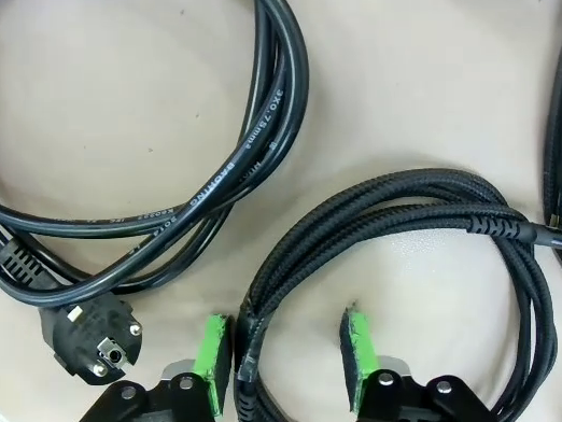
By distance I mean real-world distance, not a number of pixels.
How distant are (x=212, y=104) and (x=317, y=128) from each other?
3.7 cm

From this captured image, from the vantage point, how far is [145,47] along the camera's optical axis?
0.123 m

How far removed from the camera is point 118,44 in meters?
0.122

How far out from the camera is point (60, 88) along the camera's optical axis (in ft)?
0.415

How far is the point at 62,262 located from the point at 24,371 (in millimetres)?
89

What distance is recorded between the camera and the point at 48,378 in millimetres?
172

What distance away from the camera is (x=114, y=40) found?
0.399ft

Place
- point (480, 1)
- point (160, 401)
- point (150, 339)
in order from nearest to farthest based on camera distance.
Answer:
point (160, 401) < point (480, 1) < point (150, 339)

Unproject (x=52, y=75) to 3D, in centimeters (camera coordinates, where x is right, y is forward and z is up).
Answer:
(-8.7, 12.5, 5.2)

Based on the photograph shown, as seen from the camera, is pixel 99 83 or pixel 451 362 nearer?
pixel 99 83

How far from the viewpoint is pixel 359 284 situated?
0.151 metres

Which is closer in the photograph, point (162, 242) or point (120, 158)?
point (162, 242)

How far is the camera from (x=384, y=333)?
0.159 meters

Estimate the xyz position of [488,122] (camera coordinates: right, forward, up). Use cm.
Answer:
(7.8, 13.0, 3.4)

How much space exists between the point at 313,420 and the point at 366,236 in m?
0.106

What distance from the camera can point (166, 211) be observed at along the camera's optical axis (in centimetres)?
12.3

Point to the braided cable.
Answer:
(397, 201)

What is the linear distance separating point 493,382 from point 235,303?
0.469 ft
